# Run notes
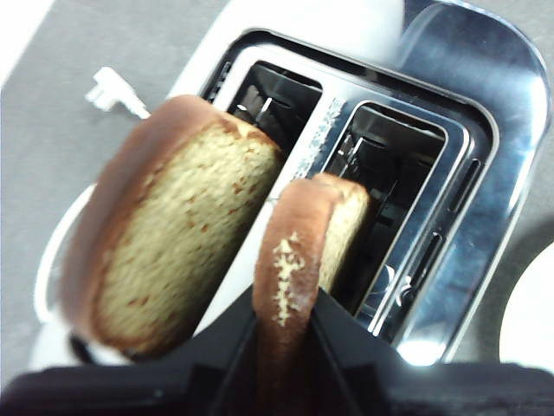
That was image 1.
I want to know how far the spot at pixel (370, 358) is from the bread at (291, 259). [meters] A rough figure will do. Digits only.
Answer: 0.03
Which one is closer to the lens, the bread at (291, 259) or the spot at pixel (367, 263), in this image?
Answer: bread at (291, 259)
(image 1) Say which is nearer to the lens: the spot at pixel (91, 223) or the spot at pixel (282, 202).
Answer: spot at pixel (282, 202)
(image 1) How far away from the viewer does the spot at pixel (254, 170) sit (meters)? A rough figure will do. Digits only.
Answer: 0.16
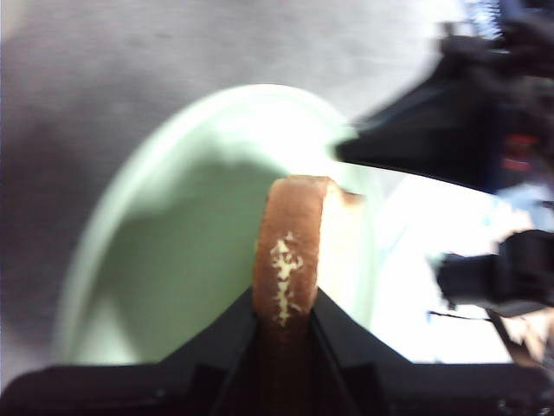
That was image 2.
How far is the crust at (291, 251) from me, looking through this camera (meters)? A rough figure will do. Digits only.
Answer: 0.10
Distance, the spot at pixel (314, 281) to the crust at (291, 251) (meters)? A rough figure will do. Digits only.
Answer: 0.01
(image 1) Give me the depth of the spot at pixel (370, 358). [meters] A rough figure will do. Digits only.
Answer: 0.08
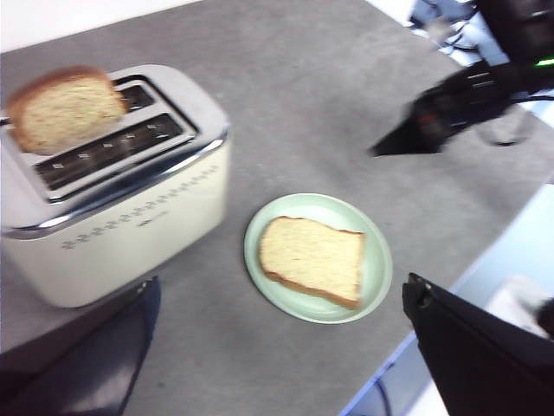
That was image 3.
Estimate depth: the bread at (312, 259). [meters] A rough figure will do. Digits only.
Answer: 0.54
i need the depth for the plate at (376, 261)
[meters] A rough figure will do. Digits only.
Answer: 0.57
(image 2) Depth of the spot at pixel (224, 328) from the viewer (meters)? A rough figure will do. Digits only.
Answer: 0.09
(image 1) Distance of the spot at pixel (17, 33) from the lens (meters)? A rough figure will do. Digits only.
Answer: 0.46
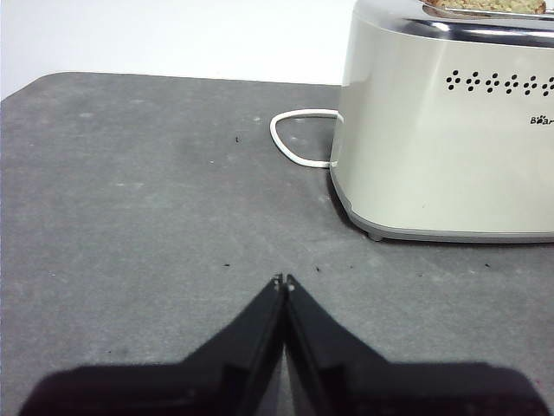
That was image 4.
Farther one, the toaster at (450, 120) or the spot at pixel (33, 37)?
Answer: spot at pixel (33, 37)
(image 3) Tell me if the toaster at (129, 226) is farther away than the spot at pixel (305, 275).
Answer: no
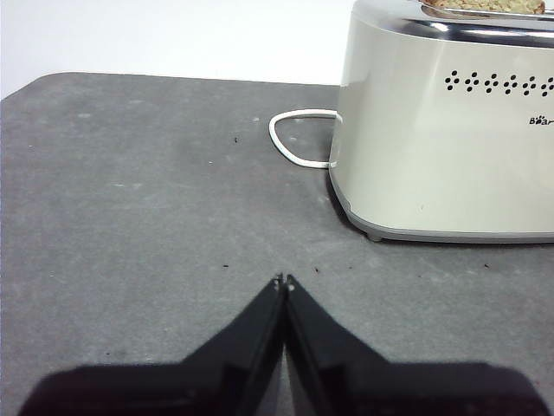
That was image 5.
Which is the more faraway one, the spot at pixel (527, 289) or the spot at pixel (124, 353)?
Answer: spot at pixel (527, 289)
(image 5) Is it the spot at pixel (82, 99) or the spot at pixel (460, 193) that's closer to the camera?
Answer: spot at pixel (460, 193)
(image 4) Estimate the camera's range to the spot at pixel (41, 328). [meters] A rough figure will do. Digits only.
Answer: 0.26
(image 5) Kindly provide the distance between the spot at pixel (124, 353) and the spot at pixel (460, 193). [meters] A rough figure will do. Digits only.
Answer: 0.27
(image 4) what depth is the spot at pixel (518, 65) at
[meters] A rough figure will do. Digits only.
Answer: 0.26
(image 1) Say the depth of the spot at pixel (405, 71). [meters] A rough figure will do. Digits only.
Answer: 0.16
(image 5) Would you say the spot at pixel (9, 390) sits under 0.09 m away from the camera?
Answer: no
